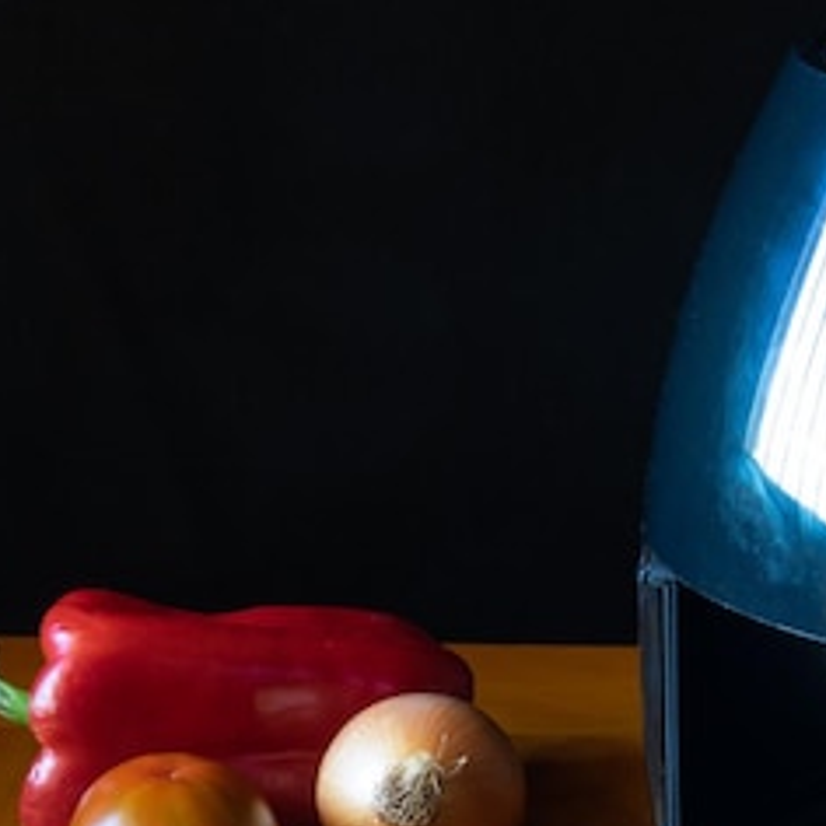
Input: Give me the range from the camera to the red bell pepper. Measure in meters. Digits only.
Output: 1.7
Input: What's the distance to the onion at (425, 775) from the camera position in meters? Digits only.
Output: 1.6
